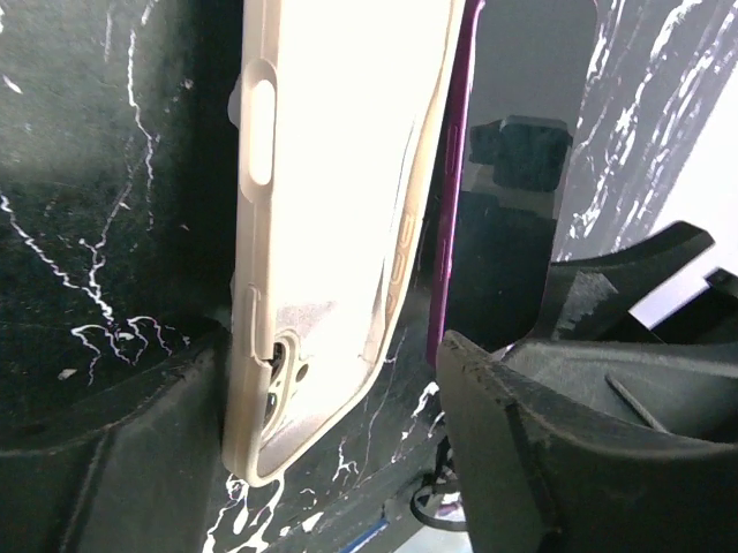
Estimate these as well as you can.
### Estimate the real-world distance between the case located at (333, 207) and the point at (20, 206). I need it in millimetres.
approximately 71 millimetres

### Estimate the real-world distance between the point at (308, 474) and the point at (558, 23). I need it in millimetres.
approximately 222 millimetres

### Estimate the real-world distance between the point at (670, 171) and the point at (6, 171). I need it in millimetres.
approximately 539 millimetres

